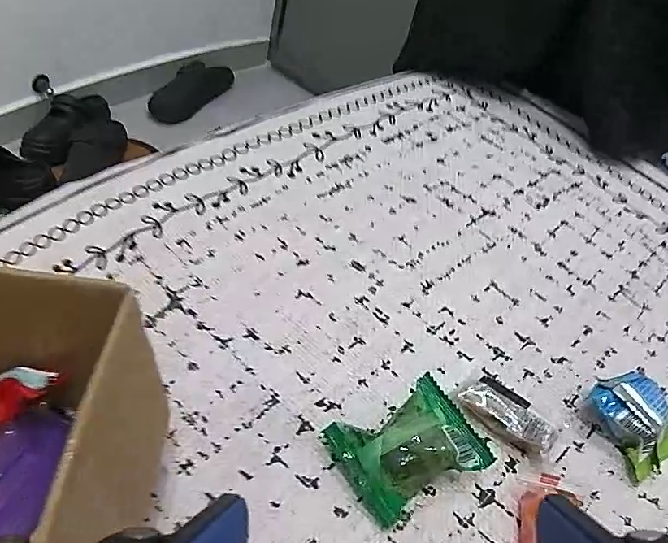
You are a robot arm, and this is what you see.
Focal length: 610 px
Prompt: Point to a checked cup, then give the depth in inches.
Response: not visible

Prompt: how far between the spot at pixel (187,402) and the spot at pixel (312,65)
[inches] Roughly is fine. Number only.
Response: 54

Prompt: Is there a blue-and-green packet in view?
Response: yes

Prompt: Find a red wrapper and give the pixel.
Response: (1,398)

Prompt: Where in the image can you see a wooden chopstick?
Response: no wooden chopstick in this image

